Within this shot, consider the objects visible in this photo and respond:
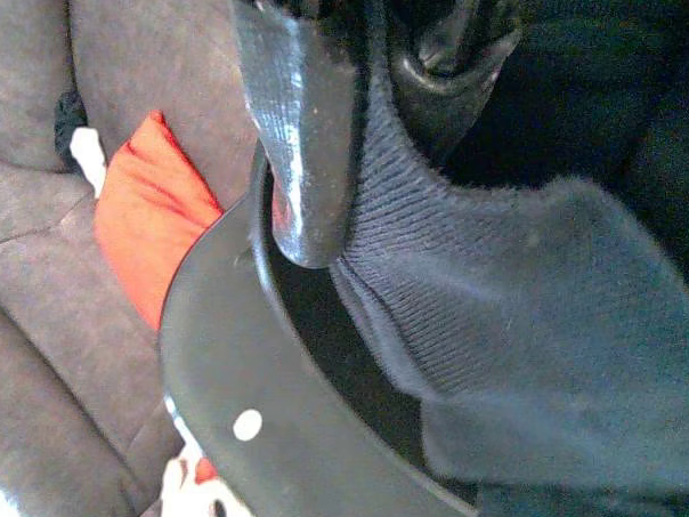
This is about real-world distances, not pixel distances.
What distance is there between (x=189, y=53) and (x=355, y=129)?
2.062 feet

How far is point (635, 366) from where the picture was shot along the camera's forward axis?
0.08m

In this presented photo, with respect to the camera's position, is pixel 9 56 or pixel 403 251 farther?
pixel 9 56

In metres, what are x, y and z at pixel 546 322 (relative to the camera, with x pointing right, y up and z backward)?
(0.036, -0.011, -0.080)

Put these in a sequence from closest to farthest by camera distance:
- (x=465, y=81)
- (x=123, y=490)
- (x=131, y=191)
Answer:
(x=465, y=81) < (x=131, y=191) < (x=123, y=490)

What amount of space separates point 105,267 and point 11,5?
44.8cm

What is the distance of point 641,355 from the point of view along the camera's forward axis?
7.8cm

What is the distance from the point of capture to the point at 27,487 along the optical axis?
0.81 metres

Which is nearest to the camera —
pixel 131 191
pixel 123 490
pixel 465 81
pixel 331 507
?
pixel 465 81

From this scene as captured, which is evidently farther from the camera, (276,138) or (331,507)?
(331,507)

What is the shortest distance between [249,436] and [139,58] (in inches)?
22.49

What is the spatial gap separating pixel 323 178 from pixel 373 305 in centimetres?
3.7

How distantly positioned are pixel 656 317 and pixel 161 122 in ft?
2.31

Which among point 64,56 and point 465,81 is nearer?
point 465,81

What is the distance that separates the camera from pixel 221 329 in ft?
1.16

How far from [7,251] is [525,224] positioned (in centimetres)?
103.5

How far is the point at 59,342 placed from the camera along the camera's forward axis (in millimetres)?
845

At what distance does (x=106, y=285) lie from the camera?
86.3 cm

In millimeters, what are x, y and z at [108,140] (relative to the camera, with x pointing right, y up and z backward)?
(-420, 210, -783)

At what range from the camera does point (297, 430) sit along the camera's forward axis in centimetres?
32.3

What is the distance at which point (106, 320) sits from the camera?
85.8 centimetres

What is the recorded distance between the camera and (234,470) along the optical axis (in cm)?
33.6

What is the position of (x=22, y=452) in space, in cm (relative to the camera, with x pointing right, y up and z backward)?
(-60.4, -36.3, -81.2)
